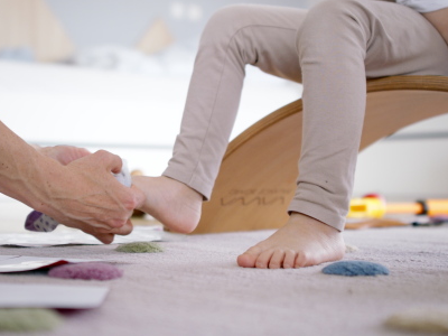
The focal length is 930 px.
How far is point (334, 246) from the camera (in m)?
1.161
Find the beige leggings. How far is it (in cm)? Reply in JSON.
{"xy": [323, 75], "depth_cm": 120.8}
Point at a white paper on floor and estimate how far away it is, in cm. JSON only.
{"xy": [70, 238], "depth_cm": 145.8}
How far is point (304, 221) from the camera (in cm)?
116.4
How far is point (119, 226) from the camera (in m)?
1.208
